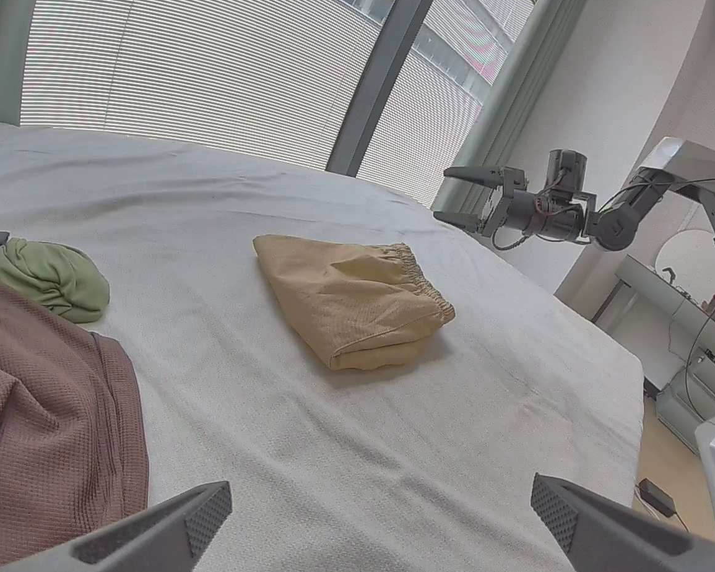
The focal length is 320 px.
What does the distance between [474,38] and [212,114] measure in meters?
1.421

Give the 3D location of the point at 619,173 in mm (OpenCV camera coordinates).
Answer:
(1553, -725, 1538)

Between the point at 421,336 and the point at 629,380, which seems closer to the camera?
the point at 421,336

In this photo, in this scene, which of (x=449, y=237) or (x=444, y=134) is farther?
(x=444, y=134)

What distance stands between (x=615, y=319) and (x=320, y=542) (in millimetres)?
2808

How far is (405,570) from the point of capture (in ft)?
0.550

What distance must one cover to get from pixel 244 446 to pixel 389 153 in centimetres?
167.2

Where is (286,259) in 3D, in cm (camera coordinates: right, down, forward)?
(-9.6, -3.7, 43.1)

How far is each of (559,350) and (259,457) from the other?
664 millimetres

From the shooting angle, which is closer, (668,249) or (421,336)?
(421,336)

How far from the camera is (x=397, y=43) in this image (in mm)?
1289

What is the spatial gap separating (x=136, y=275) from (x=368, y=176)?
4.808ft

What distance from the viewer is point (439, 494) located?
9.22 inches

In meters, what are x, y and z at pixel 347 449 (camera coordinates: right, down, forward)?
(-0.010, 0.138, 0.250)

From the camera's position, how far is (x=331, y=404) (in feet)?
0.942

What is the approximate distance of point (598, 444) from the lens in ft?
1.250

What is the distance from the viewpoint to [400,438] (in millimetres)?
281

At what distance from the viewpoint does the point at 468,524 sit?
0.214 meters

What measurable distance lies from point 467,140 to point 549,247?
844 mm

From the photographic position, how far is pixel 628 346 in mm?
2016

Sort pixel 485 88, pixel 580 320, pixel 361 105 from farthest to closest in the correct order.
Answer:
pixel 485 88 → pixel 361 105 → pixel 580 320

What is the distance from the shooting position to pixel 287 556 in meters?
0.156

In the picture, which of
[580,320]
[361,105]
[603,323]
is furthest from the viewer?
[603,323]
